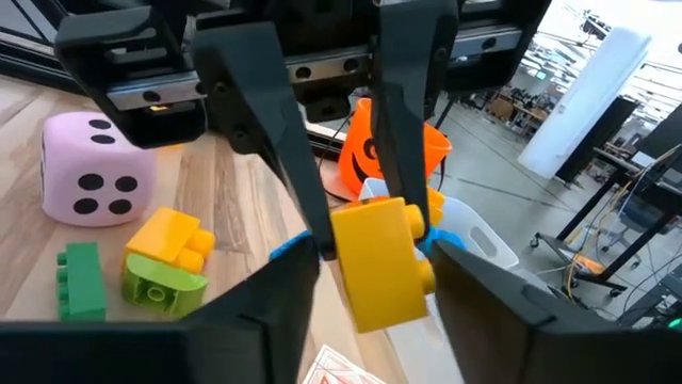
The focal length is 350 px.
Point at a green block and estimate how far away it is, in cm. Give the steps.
Location: (81, 294)
Edges: (57, 283), (102, 281)
Span in pixels = sqrt((102 - 57)**2 + (283 - 281)**2) = 45 px
Physical span ~ 2.9 cm
Depth = focal length * physical span / span in pixels = 350 * 2.9 / 45 = 22.6 cm
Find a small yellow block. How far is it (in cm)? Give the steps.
Location: (168, 240)
Edges: (140, 229), (212, 249)
Span in pixels = sqrt((212 - 140)**2 + (249 - 229)**2) = 75 px
Physical span ~ 6.2 cm
Depth = focal length * physical span / span in pixels = 350 * 6.2 / 75 = 28.9 cm
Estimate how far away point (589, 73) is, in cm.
409.0
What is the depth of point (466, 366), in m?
0.082
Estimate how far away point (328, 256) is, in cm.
10.1
